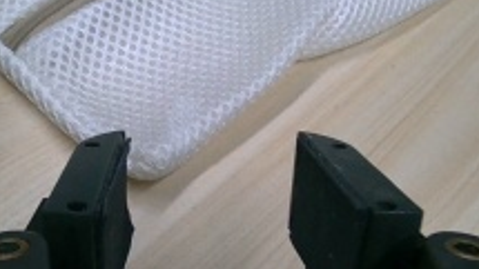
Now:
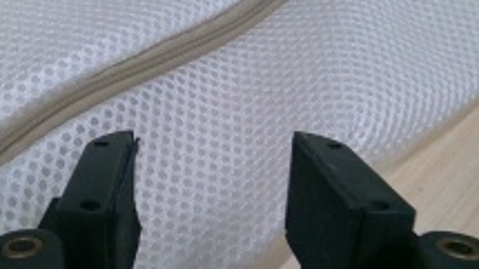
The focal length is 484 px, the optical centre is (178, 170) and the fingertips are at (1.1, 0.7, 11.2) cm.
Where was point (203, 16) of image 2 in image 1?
out of view
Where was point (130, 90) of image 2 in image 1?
out of view
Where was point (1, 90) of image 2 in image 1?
out of view
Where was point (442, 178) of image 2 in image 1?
[411, 59]
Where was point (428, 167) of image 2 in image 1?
[400, 50]
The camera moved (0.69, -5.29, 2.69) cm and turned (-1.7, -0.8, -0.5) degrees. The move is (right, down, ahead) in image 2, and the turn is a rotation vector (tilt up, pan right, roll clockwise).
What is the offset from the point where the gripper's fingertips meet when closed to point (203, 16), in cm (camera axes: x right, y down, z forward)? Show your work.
In image 1: out of view, so can't triangulate
Depth: about 17.6 cm
Right of the camera = (x - centre x) * depth / focal length = (203 - 178) * 17.6 / 484 = 0.9 cm
Down from the camera = (y - centre y) * depth / focal length = (16 - 170) * 17.6 / 484 = -5.6 cm
Offset = (right, down, depth) - fingertips = (0.9, -5.6, 17.6) - (1.1, 0.7, 11.2) = (-0.2, -6.3, 6.4) cm
Between the fingers? no
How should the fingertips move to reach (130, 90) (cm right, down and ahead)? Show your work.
In image 1: out of view, so can't triangulate
Depth: about 16.0 cm
Right of the camera = (x - centre x) * depth / focal length = (130 - 178) * 16.0 / 484 = -1.6 cm
Down from the camera = (y - centre y) * depth / focal length = (90 - 170) * 16.0 / 484 = -2.6 cm
Offset = (right, down, depth) - fingertips = (-1.6, -2.6, 16.0) - (1.1, 0.7, 11.2) = (-2.7, -3.3, 4.8) cm
Between the fingers? no
